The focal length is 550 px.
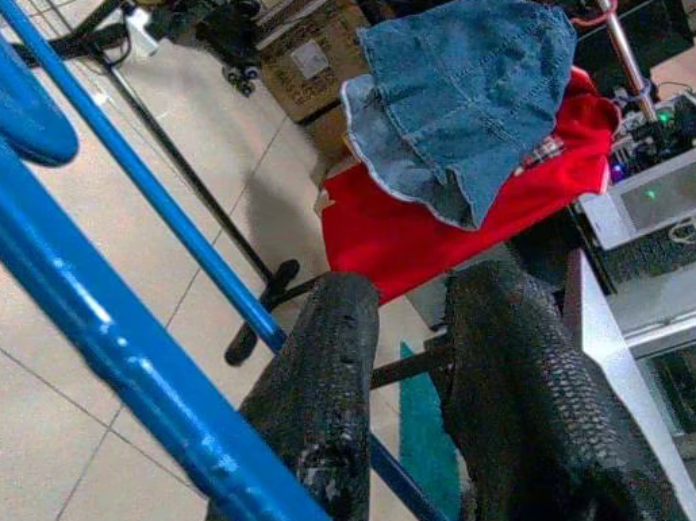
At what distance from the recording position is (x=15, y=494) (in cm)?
69.4

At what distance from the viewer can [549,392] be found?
0.205 ft

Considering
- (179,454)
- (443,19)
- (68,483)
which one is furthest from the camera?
(443,19)

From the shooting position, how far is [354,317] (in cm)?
8.1

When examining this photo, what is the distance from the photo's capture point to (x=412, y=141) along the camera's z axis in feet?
2.83

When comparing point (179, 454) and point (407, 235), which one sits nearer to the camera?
point (179, 454)

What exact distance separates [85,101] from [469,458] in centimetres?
10.9

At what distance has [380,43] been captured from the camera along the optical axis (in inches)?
36.99

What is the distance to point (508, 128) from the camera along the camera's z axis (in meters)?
0.83

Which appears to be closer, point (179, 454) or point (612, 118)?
point (179, 454)

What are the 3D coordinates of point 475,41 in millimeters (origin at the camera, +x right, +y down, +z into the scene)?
(216, -373, 901)

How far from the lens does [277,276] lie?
49.09 inches

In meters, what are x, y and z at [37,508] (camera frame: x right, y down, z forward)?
(-0.383, 0.305, 0.706)

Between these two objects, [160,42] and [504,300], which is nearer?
[504,300]

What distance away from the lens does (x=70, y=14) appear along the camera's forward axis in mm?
1056

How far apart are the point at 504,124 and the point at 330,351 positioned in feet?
2.72

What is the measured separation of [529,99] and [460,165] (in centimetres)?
16.5

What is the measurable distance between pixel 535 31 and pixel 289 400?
0.92 metres

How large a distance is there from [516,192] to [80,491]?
2.461 ft

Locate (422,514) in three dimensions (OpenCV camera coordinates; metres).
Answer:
(0.013, 0.044, 0.097)

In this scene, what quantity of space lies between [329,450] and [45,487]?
0.81 metres

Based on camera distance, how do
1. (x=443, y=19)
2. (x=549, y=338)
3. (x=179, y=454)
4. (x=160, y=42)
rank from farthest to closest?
(x=160, y=42)
(x=443, y=19)
(x=549, y=338)
(x=179, y=454)

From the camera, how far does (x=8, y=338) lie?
75.4 centimetres
